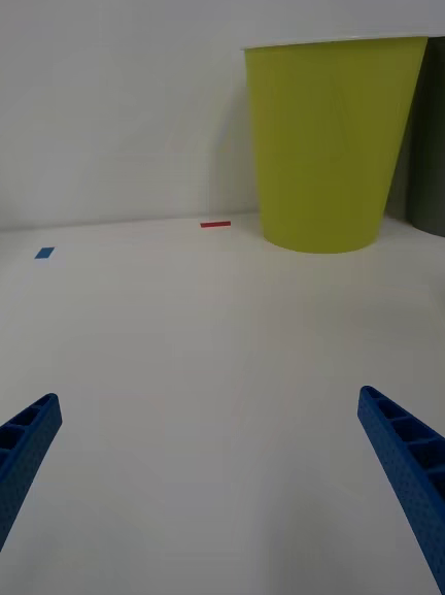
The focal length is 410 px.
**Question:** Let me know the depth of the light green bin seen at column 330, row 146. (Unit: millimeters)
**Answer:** 437 mm

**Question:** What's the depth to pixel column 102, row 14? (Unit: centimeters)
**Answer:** 50 cm

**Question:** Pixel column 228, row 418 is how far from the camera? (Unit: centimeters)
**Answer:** 29 cm

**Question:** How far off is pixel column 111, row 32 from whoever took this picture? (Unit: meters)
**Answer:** 0.51 m

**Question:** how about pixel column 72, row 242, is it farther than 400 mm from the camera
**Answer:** Yep

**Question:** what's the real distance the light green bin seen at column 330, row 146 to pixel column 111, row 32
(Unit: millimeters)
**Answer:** 324 mm

